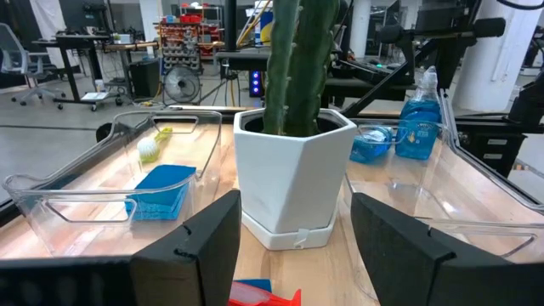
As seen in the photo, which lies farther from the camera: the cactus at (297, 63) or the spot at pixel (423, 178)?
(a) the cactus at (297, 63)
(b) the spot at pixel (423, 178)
b
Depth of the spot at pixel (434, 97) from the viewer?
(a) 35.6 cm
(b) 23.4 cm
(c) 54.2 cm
c
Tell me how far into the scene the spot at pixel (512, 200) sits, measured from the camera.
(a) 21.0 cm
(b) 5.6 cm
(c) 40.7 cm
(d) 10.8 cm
c
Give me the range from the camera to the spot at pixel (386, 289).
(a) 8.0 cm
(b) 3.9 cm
a
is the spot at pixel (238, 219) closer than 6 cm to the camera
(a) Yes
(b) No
b
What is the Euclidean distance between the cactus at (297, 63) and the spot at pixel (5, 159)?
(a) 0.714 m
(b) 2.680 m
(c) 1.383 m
b
